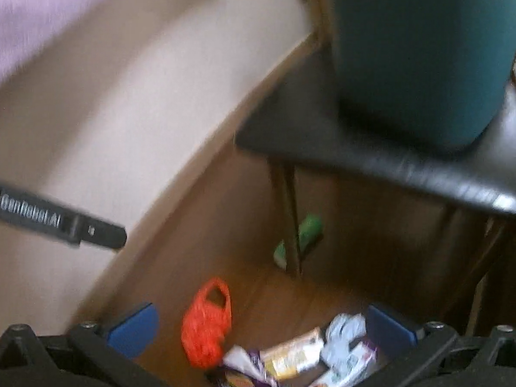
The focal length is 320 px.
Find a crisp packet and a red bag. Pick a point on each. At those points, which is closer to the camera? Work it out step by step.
Crisp packet: at (286, 360), depth ≈ 63.1 cm
Red bag: at (206, 323), depth ≈ 71.8 cm
Compare the depths: 63.1 < 71.8
Closer to the camera: crisp packet
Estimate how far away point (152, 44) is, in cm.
66.1
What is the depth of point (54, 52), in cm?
45.1
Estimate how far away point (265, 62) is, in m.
1.135
